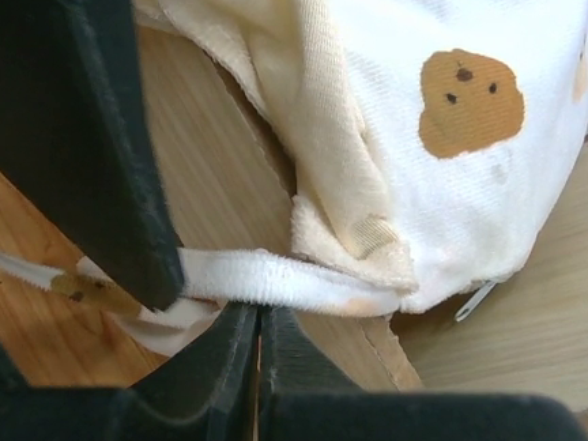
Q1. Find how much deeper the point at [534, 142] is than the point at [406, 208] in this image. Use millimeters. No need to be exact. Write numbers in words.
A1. Twenty-three millimetres

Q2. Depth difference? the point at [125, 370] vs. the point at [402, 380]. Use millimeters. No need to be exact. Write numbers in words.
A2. Sixty-seven millimetres

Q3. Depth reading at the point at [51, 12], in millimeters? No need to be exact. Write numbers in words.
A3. Eighty-three millimetres

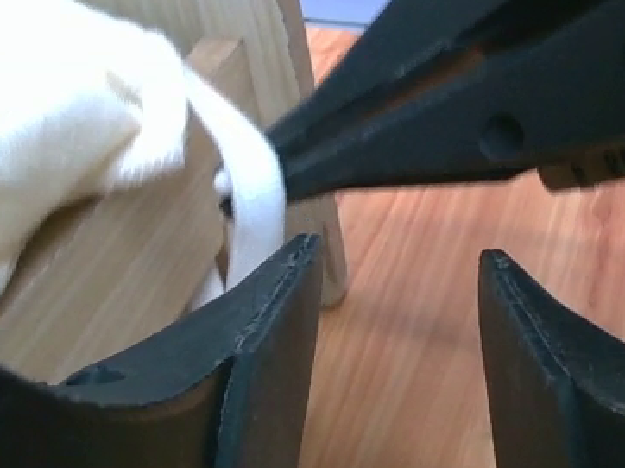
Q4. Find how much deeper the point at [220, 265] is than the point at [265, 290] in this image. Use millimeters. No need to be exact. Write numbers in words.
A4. Ninety-nine millimetres

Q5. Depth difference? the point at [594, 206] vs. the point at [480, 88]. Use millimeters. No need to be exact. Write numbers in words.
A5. One hundred eighty-three millimetres

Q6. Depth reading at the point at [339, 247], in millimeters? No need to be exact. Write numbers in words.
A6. Two hundred sixty-five millimetres

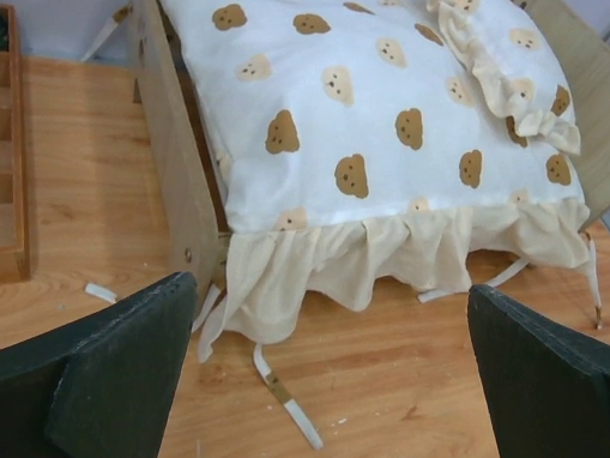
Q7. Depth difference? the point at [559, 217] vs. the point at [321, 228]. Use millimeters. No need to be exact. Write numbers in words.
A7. One hundred twenty-seven millimetres

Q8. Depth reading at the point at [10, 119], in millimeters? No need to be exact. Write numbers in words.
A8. Four hundred eighty-one millimetres

